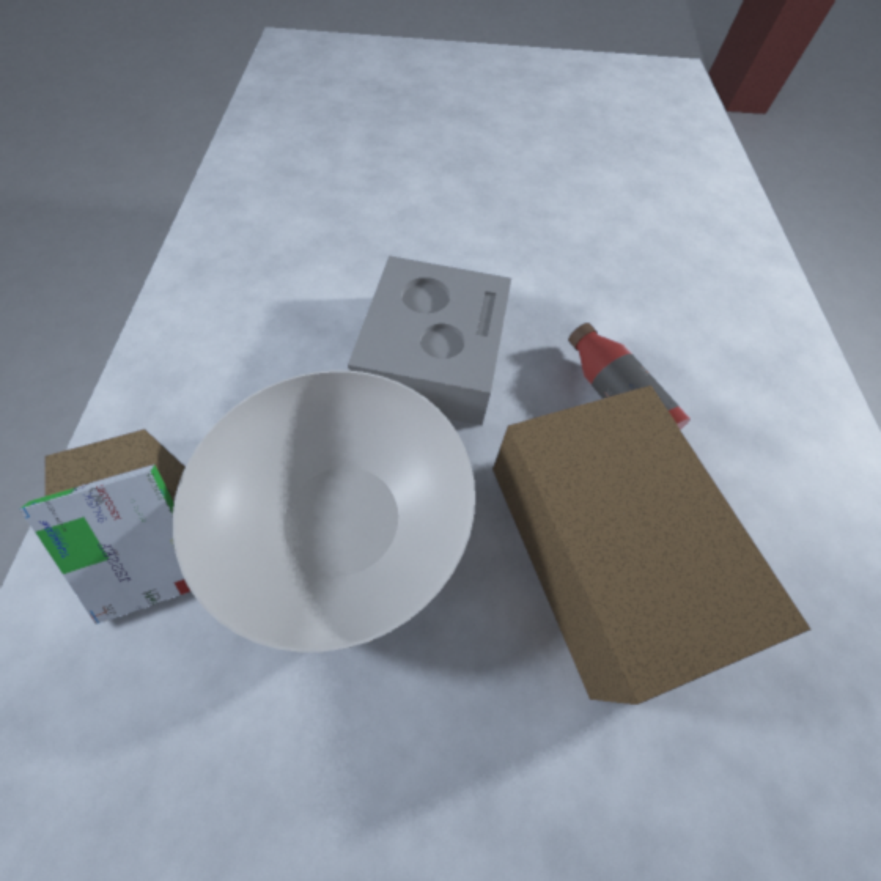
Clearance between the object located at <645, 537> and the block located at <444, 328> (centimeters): 5 centimeters
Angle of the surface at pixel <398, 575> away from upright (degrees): 56 degrees
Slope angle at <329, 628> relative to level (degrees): 47 degrees
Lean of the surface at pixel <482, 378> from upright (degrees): 90 degrees
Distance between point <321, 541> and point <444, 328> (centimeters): 24 centimeters
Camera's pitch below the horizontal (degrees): 62 degrees
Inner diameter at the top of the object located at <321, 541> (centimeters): 23 centimeters
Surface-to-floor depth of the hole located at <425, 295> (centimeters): 1 centimeter
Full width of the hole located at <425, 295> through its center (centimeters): 5 centimeters
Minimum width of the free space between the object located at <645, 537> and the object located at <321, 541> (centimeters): 4 centimeters
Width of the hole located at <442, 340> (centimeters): 4 centimeters
